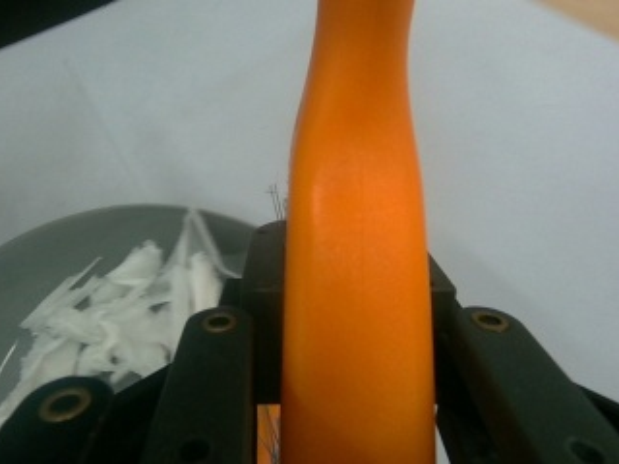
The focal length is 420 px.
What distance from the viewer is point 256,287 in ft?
0.267

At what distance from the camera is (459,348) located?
0.233 feet

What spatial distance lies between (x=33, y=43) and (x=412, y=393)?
1.207 feet

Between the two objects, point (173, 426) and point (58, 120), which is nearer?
point (173, 426)

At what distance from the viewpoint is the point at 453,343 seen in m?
0.074

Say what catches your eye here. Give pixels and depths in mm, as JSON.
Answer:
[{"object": "orange brush handle", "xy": [356, 223], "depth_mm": 73}]

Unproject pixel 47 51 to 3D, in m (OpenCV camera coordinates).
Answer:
(-0.194, -0.134, 0.300)

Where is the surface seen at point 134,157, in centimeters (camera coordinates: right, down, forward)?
(-10.4, -4.4, 24.4)

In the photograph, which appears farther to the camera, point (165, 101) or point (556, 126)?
point (165, 101)

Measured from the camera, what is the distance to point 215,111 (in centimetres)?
25.8

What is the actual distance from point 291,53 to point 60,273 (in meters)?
0.196

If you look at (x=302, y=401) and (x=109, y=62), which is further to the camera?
(x=109, y=62)

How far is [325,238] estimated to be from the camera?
74 mm

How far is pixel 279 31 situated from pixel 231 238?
169 millimetres

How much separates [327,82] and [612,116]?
0.224 meters

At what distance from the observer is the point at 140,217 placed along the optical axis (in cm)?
19.8

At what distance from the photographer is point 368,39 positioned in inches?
3.27

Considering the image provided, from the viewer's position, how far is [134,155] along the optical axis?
0.244 metres
